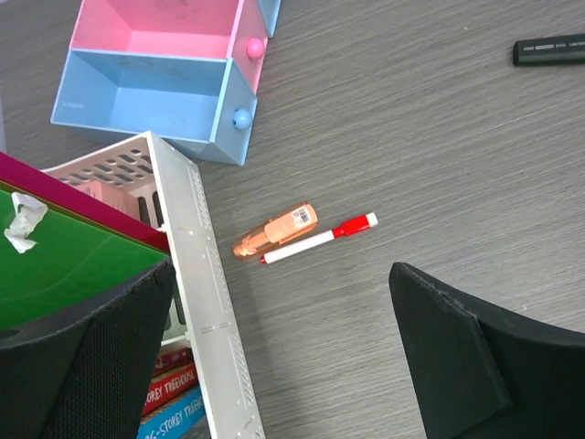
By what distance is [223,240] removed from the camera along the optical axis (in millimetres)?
351

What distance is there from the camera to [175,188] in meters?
0.299

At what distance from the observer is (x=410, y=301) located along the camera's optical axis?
0.124m

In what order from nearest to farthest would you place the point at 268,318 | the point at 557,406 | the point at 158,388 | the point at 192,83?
the point at 557,406 < the point at 158,388 < the point at 268,318 < the point at 192,83

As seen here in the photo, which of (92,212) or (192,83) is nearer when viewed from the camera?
(92,212)

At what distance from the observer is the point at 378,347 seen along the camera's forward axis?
1.015 ft

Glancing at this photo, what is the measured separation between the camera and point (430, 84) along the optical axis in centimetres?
34.4

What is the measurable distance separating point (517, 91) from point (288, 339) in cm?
31.0

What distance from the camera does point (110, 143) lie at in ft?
1.233

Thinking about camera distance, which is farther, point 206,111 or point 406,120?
point 206,111

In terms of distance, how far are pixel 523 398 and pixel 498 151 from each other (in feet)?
1.008

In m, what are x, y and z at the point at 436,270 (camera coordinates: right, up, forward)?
(0.125, -0.043, 0.313)

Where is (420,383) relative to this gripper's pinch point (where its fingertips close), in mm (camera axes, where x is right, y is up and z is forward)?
(45, -35, -32)

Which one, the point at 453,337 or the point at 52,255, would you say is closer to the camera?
the point at 453,337

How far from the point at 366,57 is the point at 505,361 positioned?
349 mm

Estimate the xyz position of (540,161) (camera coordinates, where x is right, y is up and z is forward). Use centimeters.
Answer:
(21.9, 5.3, 31.4)

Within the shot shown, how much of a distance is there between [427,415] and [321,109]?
302 millimetres

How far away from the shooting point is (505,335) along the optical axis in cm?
7.2

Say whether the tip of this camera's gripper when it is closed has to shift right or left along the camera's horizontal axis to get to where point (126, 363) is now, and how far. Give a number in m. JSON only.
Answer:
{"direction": "left", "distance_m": 0.045}

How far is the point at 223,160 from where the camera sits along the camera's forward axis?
1.158ft

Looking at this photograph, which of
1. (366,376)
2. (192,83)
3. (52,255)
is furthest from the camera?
(192,83)

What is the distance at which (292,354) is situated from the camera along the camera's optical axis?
0.321 meters

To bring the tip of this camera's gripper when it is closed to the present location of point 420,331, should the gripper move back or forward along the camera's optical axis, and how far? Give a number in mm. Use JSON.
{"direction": "back", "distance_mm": 33}

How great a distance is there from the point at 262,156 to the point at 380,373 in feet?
0.748

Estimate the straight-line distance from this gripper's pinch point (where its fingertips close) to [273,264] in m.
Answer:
0.191

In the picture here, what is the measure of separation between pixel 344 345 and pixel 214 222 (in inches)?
6.63

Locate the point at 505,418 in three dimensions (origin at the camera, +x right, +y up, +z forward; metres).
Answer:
(0.044, -0.041, 0.074)
